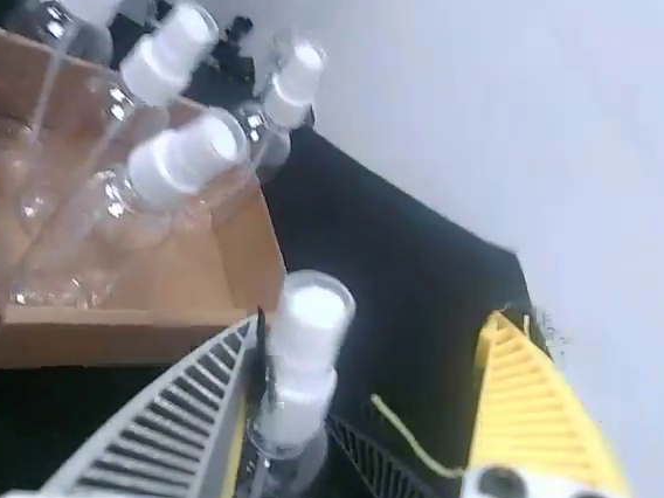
Measured in 3D, the distance from the surface at x=27, y=6 to the surface at x=580, y=351 is 0.723 metres.
By my estimate, the surface at x=533, y=207 is 0.720 metres from the camera.
The straight-line distance between the surface at x=458, y=81 and the surface at x=533, y=207 is 0.202 metres.
The surface at x=450, y=165 is farther from the camera than the surface at x=27, y=6 by 0.533 metres.
The surface at x=458, y=81 is at a depth of 0.739 metres.
Comparing the surface at x=580, y=351 with the surface at x=298, y=400, the object at greater depth is the surface at x=580, y=351.
In camera coordinates, the surface at x=233, y=260 has a depth of 0.366 metres.
Between the surface at x=450, y=165 and the surface at x=233, y=260, the distance is 0.487 metres.
